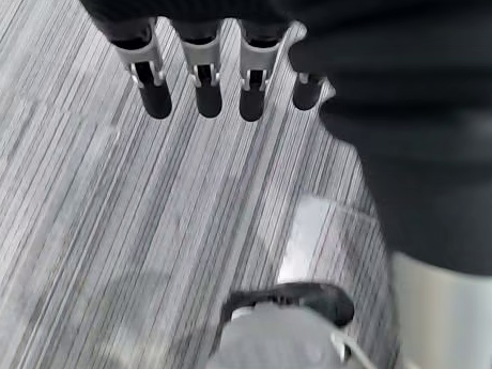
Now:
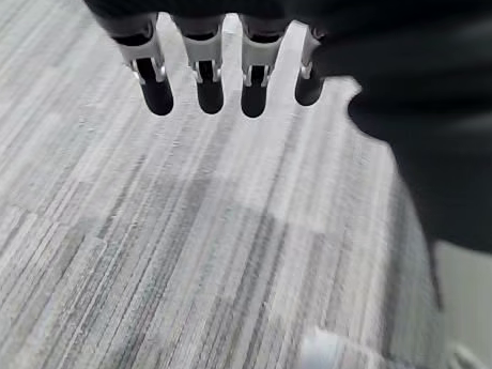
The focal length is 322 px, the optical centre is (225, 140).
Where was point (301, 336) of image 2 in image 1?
[297, 201]
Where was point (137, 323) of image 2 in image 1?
[156, 198]
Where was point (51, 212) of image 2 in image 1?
[60, 103]
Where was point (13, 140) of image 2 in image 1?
[6, 30]
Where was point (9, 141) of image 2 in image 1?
[2, 32]
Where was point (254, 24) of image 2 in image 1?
on the gripper
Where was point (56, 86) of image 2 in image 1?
out of view
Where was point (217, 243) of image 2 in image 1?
[224, 130]
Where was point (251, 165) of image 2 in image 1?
hidden
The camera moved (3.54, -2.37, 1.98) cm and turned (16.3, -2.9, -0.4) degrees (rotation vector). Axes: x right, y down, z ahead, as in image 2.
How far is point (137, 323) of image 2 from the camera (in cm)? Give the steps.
Match in image 1: (156, 198)
Lens distortion: small
With the camera's turn undone = (156, 198) rotated by (-16.3, 2.9, 0.4) degrees = (166, 299)
Disparity in x = 166 - 137 = 29 px
Pixels from centre = 166 - 225 = -59 px
Depth = (focal length * move right - pixels from centre * move ahead) / disparity = (322 * 3.54 - (-59) * 1.98) / 29 = (1139.88 - (-116.82)) / 29 = 1256.7 / 29 = 43.3 cm
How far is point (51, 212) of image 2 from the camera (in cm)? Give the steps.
Match in image 1: (60, 103)
Lens distortion: small
With the camera's turn undone = (60, 103) rotated by (-16.3, 2.9, 0.4) degrees = (79, 194)
Disparity in x = 79 - 51 = 28 px
Pixels from centre = 79 - 225 = -146 px
Depth = (focal length * move right - pixels from centre * move ahead) / disparity = (322 * 3.54 - (-146) * 1.98) / 28 = (1139.88 - (-289.08)) / 28 = 1428.96 / 28 = 51.0 cm
